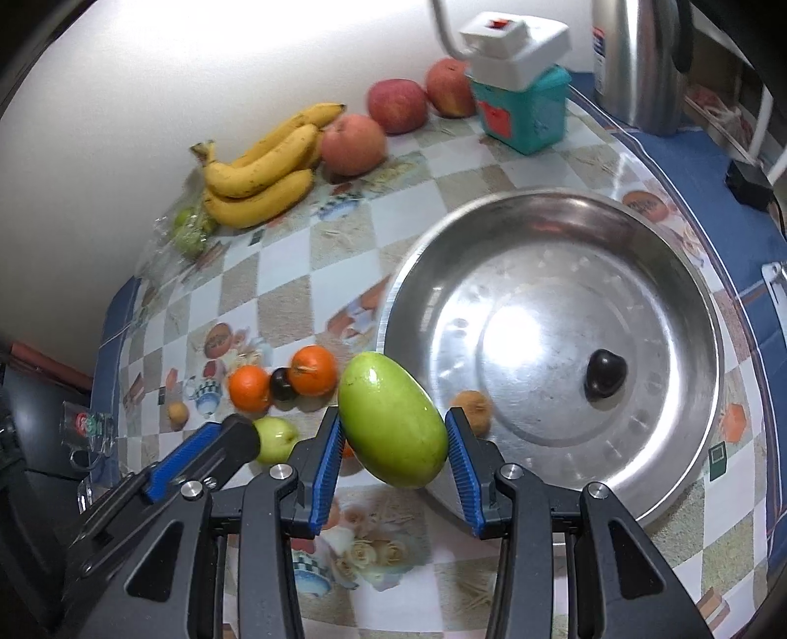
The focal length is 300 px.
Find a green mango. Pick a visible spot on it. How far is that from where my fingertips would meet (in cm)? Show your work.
Where the fingertips would meet: at (394, 421), depth: about 12.9 cm
Green mango: at (394, 429), depth: about 9.7 cm
Ahead = object depth - fingertip depth = 9.7 - 12.9 = -3.2 cm
Right of the fingertips: about 0.0 cm
Down from the fingertips: about -0.6 cm
Total distance = sqrt(ahead^2 + right^2 + down^2) = sqrt((-3.2)^2 + 0.0^2 + (-0.6)^2) = 3.3 cm
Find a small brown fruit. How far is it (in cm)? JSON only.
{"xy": [476, 407], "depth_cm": 16.6}
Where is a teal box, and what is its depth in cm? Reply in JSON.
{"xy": [529, 121], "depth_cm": 19.9}
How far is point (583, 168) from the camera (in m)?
0.212
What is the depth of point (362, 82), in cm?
29.8
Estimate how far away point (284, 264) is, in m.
0.289
